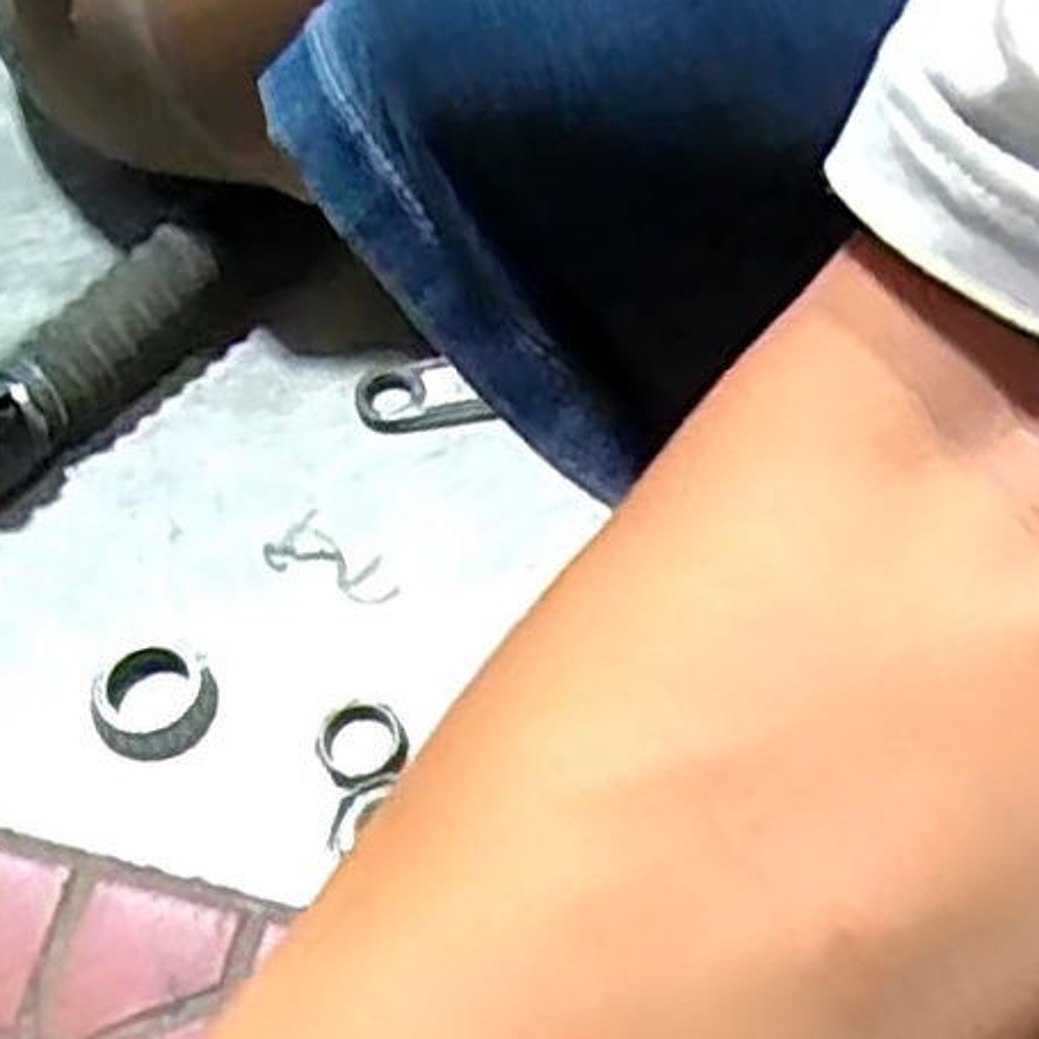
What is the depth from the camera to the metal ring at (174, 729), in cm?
59.0
